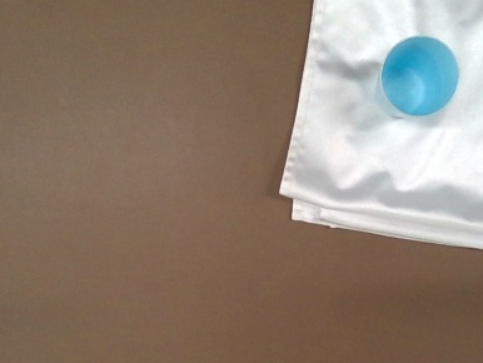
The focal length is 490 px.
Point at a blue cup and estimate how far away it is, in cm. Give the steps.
Pixel: (421, 68)
Edges: (419, 36), (419, 115)
Apparent size = 115 − 36 = 79 px
Actual size ≈ 8.0 cm
Depth = focal length × actual size ÷ apparent size = 490 × 8.0 ÷ 79 = 49.6 cm
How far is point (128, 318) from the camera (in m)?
0.583
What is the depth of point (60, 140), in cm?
55.7
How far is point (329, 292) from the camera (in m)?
0.575
